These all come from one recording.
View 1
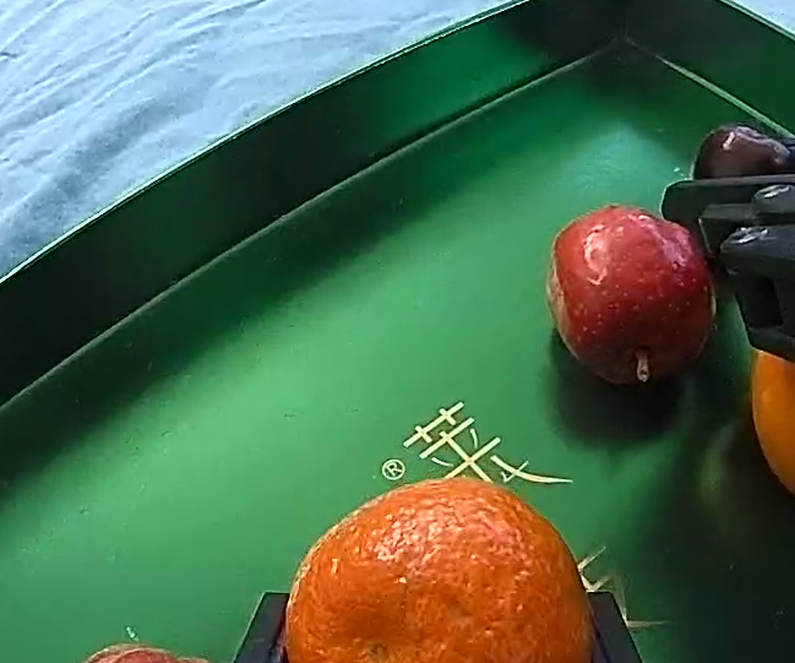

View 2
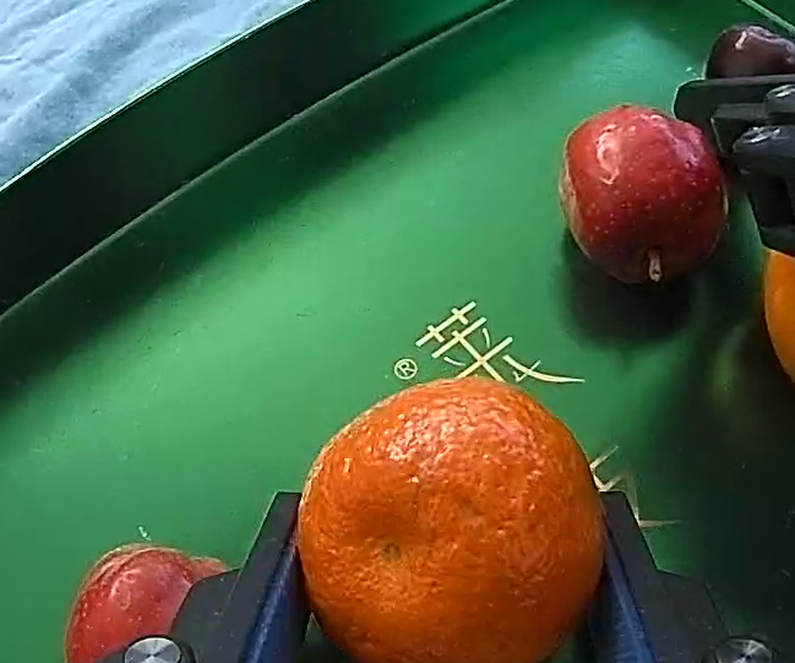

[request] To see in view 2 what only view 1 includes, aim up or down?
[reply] Up.
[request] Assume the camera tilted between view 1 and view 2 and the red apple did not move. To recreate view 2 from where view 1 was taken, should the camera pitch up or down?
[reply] Down.
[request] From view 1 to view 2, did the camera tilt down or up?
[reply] Down.
